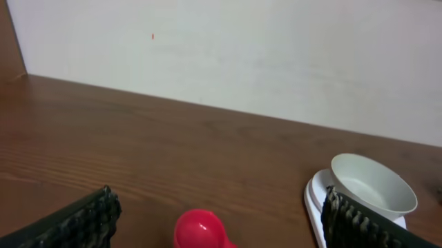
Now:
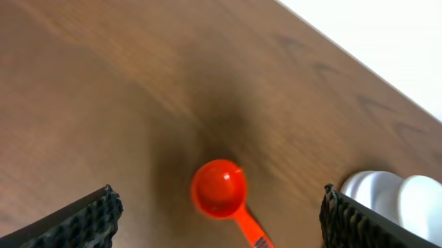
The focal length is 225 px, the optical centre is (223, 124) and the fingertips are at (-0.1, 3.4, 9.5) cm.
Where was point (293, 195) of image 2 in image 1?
[267, 220]
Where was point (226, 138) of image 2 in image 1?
[191, 201]
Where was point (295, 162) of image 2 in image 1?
[258, 196]
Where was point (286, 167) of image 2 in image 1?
[252, 203]
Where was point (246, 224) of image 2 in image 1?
out of view
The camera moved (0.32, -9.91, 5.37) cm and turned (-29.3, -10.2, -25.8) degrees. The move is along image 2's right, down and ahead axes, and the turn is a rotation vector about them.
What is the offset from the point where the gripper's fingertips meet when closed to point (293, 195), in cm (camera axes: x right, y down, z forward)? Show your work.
Match in image 1: (267, 220)
Lens distortion: small
Corrected for the turn = (267, 220) rotated by (29.3, 10.2, 25.8) degrees = (284, 122)
Parallax in y = 122 - 195 = -73 px
Pixels from centre = 122 - 124 = -2 px
Depth = (focal length * move down - pixels from centre * move ahead) / parallax = (225 * (-9.91) - (-2) * 5.37) / (-73) = (-2229.75 - (-10.74)) / (-73) = -2219.01 / (-73) = 30.4 cm
Right of the camera ~ 9.6 cm
Down from the camera ~ 9.7 cm
From the fingertips = (right, down, depth) - fingertips = (9.6, 9.7, 30.4) - (-0.1, 3.4, 9.5) = (9.7, 6.3, 20.9) cm
Between the fingers? no
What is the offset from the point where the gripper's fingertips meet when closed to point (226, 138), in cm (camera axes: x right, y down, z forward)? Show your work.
Match in image 1: (191, 201)
Lens distortion: small
Corrected for the turn = (191, 201) rotated by (29.3, 10.2, 25.8) degrees = (228, 74)
Parallax in y = 74 - 138 = -64 px
Pixels from centre = 74 - 124 = -50 px
Depth = (focal length * move down - pixels from centre * move ahead) / parallax = (225 * (-9.91) - (-50) * 5.37) / (-64) = (-2229.75 - (-268.5)) / (-64) = -1961.25 / (-64) = 30.6 cm
Right of the camera = (x - centre x) * depth / focal length = (226 - 223) * 30.6 / 225 = 0.4 cm
Down from the camera = (y - centre y) * depth / focal length = (138 - 124) * 30.6 / 225 = 1.9 cm
From the fingertips = (right, down, depth) - fingertips = (0.4, 1.9, 30.6) - (-0.1, 3.4, 9.5) = (0.5, -1.5, 21.1) cm
Between the fingers? no
